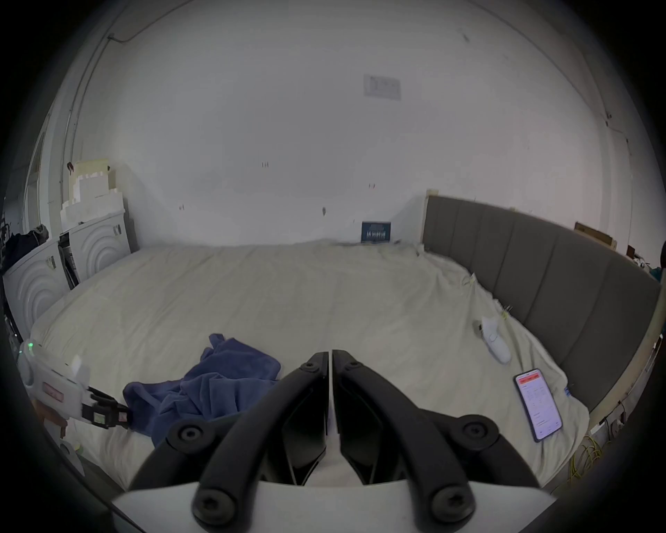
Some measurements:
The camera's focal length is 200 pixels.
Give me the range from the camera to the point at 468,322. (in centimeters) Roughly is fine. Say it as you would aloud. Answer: Forty-two centimetres.
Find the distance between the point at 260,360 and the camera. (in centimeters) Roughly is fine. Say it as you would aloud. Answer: Thirty-five centimetres.
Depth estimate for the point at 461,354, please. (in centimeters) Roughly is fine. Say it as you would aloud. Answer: Thirty-four centimetres.
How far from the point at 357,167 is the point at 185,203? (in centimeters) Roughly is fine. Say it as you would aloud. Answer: One hundred fourteen centimetres.
